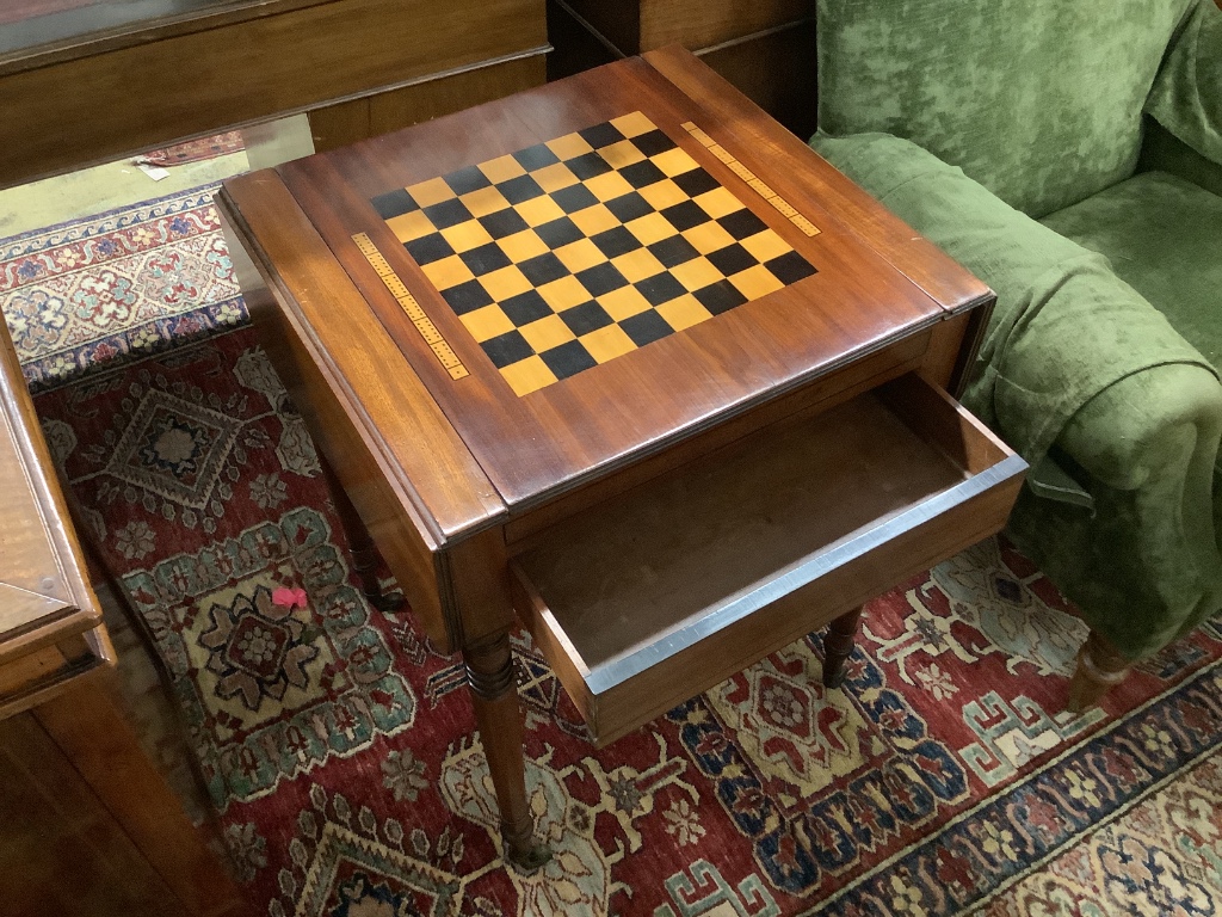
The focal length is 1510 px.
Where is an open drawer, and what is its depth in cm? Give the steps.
Position in the image: (757, 548)
Edges: (541, 647), (995, 438)
Apparent span = sqrt((995 - 541)^2 + (647 - 438)^2) = 500 px
Physical span: about 47.1 cm
Depth = focal length * physical span / apparent span = 1510 * 47.1 / 500 = 142.2 cm
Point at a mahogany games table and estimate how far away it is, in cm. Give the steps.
Position in the image: (622, 386)
Edges: (224, 214), (976, 539)
Apparent span = sqrt((976 - 224)^2 + (539 - 214)^2) = 819 px
Physical span: about 78.1 cm
Depth = focal length * physical span / apparent span = 1510 * 78.1 / 819 = 144.0 cm
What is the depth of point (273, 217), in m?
1.50
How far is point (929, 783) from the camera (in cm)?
178.8
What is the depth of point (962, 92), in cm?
181.9
